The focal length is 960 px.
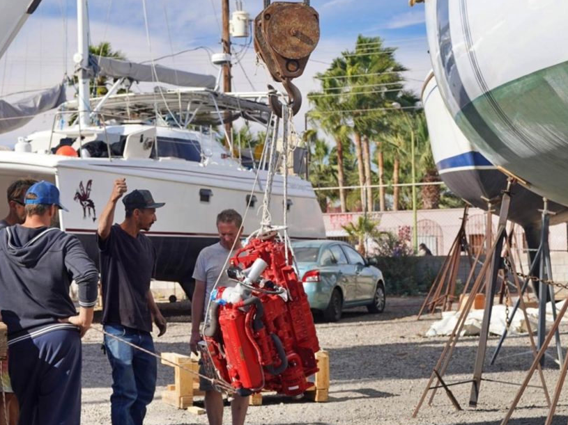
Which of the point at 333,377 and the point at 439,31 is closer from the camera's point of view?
the point at 439,31

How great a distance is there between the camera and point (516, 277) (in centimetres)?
891

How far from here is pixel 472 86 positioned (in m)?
6.21

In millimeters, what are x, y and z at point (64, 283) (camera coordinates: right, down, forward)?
(-1242, 402, 5409)

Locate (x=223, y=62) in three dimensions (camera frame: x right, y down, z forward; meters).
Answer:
(-1.36, -3.37, 21.57)

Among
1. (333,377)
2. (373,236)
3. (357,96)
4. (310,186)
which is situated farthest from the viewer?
(357,96)

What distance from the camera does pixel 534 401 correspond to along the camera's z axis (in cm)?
927

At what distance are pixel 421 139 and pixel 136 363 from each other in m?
43.1

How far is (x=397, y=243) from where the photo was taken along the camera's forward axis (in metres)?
28.7

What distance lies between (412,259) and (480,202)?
11.5 m

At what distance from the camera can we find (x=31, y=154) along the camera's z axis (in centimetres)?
1659

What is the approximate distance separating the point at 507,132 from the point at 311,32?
4.80ft

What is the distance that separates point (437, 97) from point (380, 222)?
71.4ft

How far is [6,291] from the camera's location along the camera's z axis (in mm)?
5410

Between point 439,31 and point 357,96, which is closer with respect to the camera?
point 439,31

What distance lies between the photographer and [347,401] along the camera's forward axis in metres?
9.48

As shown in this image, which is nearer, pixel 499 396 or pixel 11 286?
pixel 11 286

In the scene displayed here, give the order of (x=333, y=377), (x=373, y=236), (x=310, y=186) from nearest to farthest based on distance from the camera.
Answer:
(x=333, y=377) → (x=310, y=186) → (x=373, y=236)

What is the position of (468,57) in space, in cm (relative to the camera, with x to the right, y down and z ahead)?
(117, -99, 611)

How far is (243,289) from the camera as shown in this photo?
5990 mm

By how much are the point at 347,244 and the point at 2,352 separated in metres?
15.0

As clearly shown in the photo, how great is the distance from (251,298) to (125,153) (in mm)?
12709

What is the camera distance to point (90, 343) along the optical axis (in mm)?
14922
